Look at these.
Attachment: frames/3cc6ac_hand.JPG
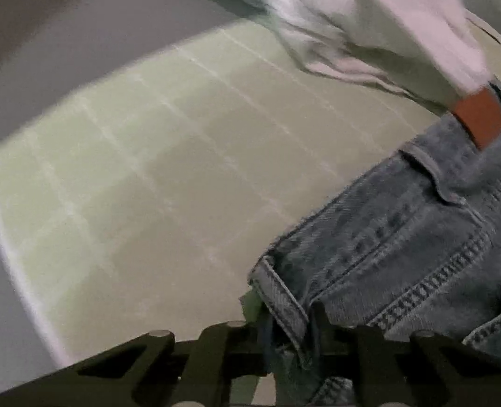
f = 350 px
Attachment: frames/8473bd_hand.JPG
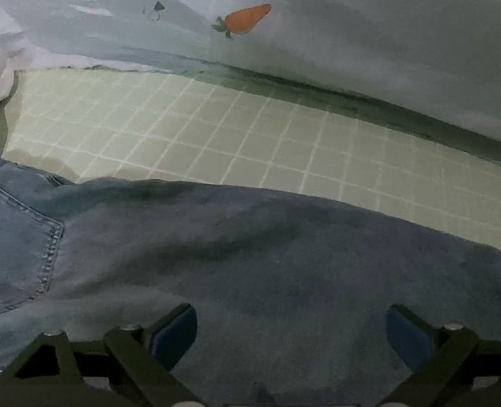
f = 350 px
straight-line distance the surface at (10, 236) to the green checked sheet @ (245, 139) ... 270 mm
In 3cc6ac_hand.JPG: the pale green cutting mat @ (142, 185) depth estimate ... 192 mm
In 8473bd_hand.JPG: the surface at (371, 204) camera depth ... 326 mm
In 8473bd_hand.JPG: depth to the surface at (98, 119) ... 411 mm
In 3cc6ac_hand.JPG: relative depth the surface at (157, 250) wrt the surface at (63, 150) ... -28 mm
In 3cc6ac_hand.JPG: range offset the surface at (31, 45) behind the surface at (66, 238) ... 89 mm
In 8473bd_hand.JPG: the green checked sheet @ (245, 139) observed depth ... 381 mm
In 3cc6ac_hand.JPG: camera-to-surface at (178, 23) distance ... 286 mm
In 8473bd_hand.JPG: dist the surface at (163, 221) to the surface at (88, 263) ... 77 mm
